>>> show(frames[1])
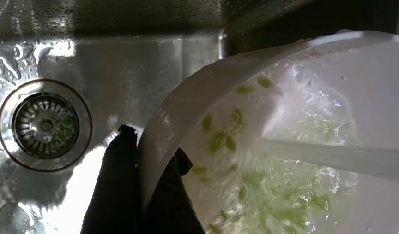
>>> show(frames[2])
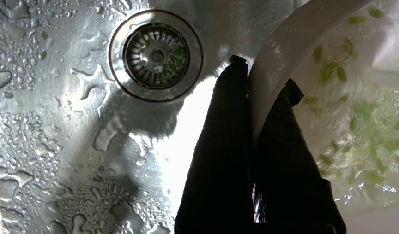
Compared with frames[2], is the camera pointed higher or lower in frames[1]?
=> Higher.
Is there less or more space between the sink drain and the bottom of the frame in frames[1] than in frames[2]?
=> Less.
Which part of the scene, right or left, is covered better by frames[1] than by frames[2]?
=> Right.
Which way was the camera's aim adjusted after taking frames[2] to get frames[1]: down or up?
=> Up.
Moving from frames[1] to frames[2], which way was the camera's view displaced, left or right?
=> Left.
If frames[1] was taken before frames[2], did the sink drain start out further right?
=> No.
